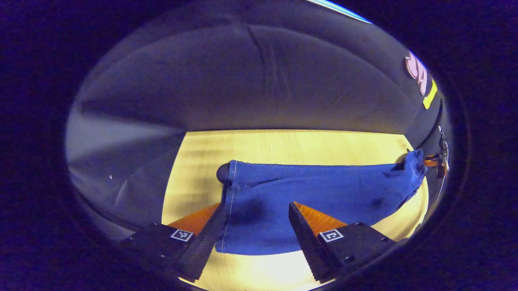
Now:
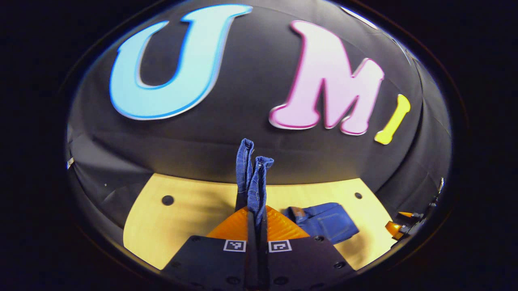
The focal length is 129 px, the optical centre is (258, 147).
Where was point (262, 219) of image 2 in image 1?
on the gripper
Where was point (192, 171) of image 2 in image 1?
[274, 108]
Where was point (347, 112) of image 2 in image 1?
out of view
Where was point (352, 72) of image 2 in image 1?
out of view
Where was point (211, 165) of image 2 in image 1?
[321, 93]
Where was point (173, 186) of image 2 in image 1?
[224, 143]
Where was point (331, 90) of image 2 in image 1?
out of view
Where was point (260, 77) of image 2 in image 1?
out of view
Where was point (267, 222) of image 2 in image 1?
on the gripper
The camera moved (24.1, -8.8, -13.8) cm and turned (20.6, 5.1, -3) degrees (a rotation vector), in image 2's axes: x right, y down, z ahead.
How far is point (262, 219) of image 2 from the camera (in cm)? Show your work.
Same point in image 1: it moves with the camera, so can't triangulate
Estimated depth ≈ 10.4 cm
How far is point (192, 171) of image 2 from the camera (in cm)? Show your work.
Same point in image 1: (274, 108)
Lens distortion: too large to triangulate
Estimated depth ≈ 40.1 cm
